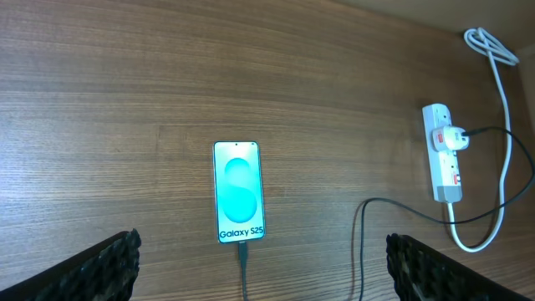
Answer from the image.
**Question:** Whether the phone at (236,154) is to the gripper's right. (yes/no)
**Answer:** No.

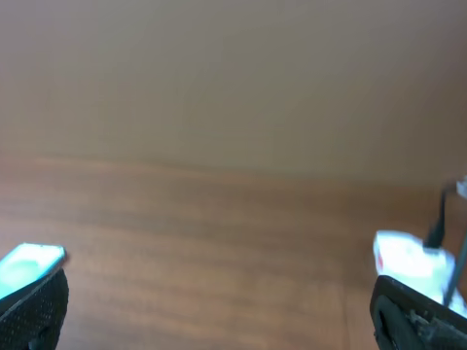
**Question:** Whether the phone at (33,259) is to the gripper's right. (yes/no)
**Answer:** No.

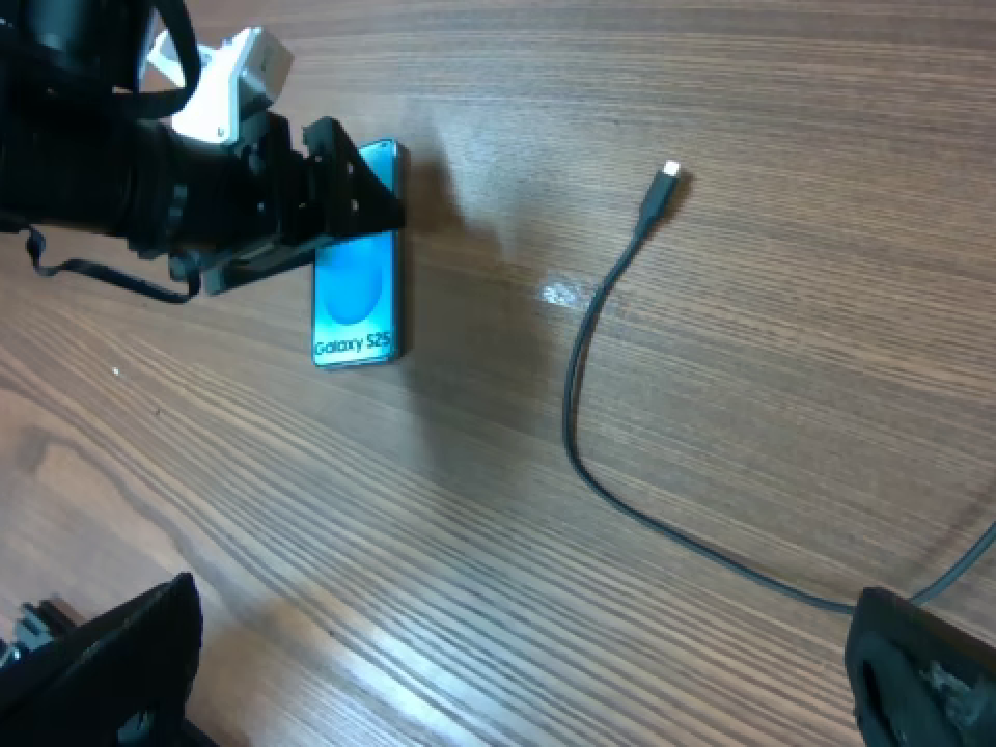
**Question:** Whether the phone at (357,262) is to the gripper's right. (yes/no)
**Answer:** No.

